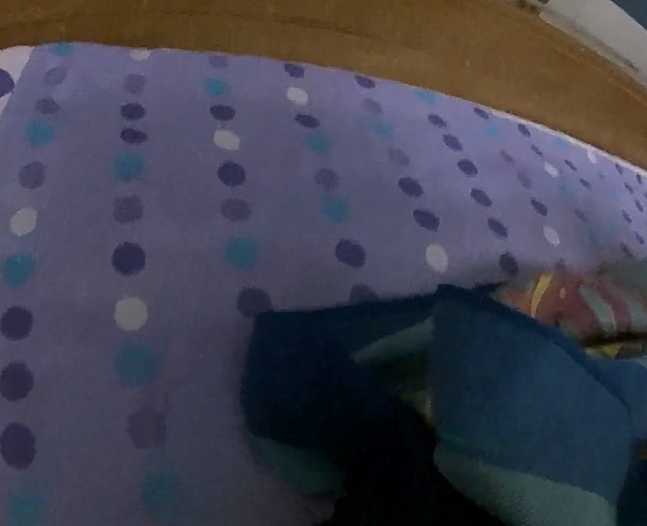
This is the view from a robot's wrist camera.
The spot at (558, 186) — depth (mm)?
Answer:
Approximately 252mm.
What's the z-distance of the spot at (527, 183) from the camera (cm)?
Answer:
The depth is 23.8cm.
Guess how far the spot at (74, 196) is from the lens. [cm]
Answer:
About 13.9cm.
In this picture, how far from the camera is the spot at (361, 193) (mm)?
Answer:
It's roughly 184mm from the lens.
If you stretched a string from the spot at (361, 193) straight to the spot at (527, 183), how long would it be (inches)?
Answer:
About 4.7in.
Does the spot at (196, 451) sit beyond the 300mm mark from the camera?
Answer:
no
